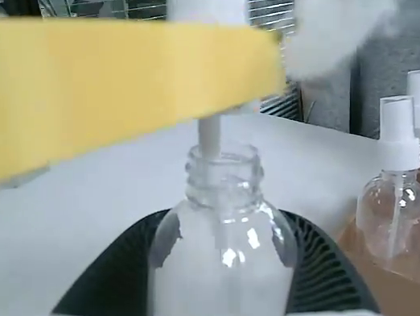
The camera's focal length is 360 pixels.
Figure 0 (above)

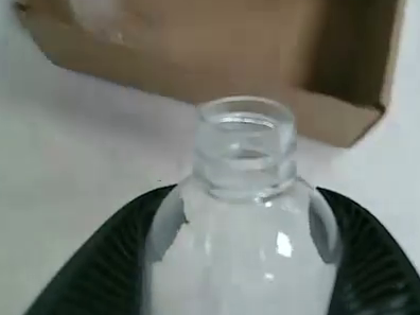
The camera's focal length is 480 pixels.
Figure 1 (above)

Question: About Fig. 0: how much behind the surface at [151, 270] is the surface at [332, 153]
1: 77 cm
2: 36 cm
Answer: 2: 36 cm

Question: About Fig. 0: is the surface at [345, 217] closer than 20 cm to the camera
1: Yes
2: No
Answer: 2: No

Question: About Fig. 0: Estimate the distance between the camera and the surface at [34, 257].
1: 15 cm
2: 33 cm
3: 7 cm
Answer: 2: 33 cm

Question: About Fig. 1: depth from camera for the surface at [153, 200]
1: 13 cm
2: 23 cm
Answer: 1: 13 cm

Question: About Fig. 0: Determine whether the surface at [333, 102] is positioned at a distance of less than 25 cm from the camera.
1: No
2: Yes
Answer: 1: No

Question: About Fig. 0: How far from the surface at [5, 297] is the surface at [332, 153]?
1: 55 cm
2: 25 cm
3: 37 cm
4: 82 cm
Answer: 3: 37 cm

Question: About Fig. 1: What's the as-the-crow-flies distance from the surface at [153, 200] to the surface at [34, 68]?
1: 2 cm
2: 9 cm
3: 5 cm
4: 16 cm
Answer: 4: 16 cm

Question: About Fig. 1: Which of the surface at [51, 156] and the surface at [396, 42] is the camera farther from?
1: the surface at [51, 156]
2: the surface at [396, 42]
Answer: 1: the surface at [51, 156]

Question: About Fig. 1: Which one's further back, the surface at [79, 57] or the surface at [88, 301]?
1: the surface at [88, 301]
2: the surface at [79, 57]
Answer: 2: the surface at [79, 57]

